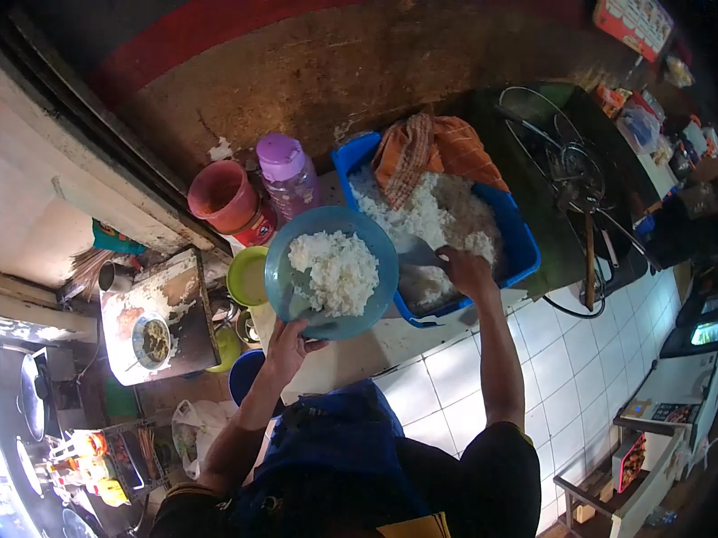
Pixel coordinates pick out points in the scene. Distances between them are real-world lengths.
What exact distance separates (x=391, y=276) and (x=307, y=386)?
356 mm

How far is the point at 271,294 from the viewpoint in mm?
441

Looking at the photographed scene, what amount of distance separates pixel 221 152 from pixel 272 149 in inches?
7.04

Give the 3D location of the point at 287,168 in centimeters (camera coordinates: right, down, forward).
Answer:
(-12.8, -18.5, 46.9)

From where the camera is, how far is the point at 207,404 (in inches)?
48.32

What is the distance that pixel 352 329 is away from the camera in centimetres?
45.7

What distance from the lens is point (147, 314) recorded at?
63.3cm

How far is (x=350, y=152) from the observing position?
1.970 feet

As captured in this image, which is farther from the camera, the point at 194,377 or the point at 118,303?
the point at 194,377

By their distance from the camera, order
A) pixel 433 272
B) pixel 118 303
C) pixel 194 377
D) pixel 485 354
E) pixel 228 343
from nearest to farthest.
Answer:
pixel 485 354
pixel 433 272
pixel 118 303
pixel 228 343
pixel 194 377

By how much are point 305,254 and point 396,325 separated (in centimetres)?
31.6

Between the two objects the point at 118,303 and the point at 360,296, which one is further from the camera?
the point at 118,303

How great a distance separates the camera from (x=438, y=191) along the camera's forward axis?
27.41 inches

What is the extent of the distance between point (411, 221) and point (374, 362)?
33.9cm

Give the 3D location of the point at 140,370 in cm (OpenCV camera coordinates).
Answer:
(-72.6, 33.7, 65.8)

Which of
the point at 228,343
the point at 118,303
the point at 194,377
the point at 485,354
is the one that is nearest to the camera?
the point at 485,354

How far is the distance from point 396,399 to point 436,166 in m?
1.08

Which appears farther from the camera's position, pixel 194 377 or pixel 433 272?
pixel 194 377

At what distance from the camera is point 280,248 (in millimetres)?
459

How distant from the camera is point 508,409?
336mm

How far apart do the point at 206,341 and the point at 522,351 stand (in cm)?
151.8

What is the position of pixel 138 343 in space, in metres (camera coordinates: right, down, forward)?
(-0.658, 0.223, 0.608)

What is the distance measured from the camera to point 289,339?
0.41 m
